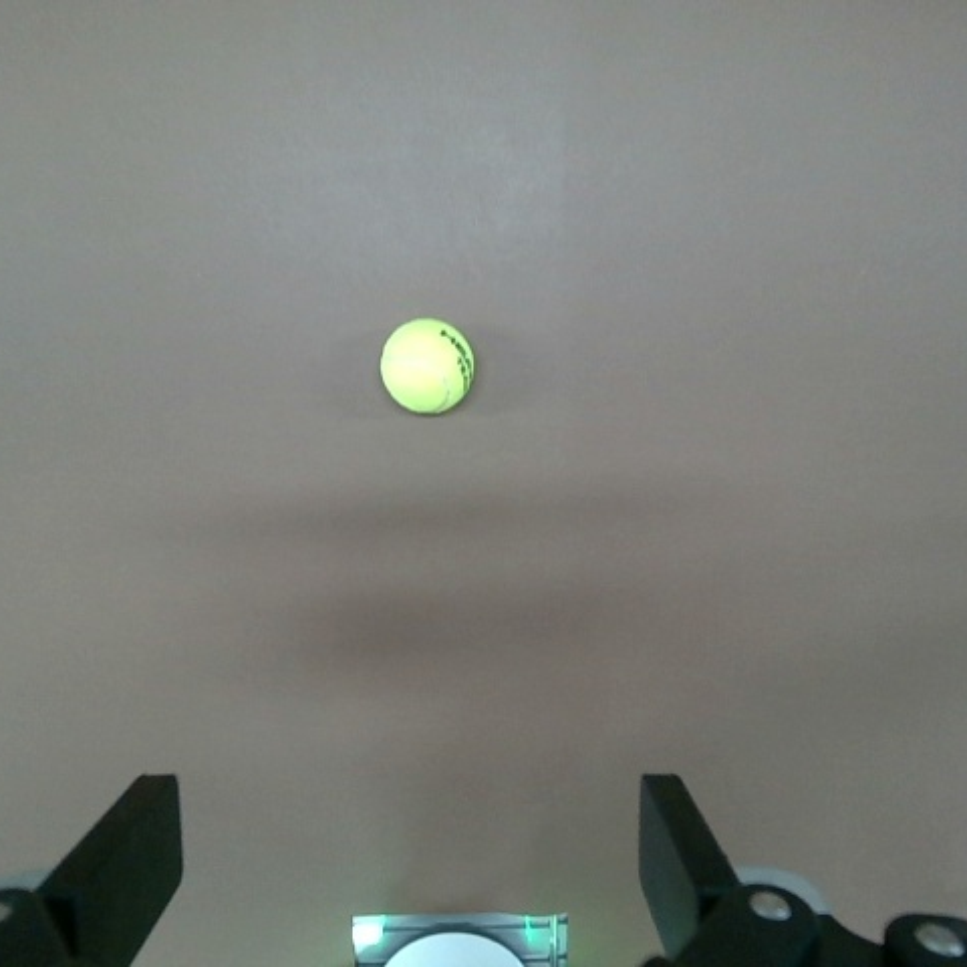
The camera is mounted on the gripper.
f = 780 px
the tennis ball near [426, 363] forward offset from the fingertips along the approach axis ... 15.0 in
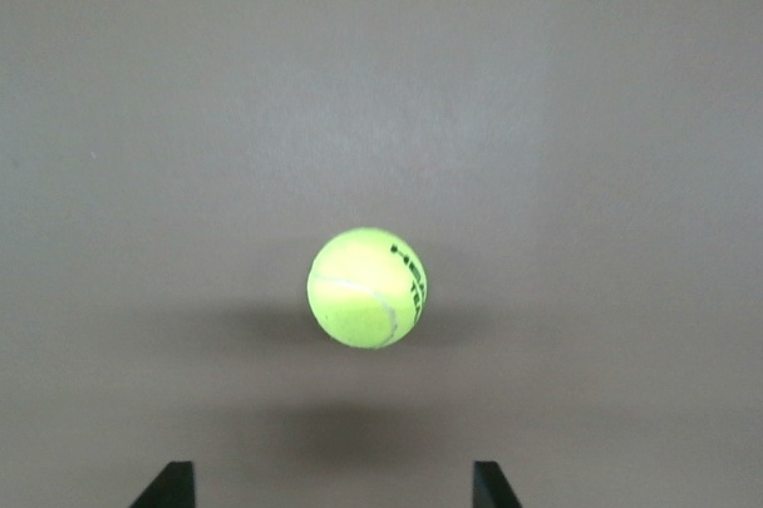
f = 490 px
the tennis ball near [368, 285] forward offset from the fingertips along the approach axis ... 3.5 in
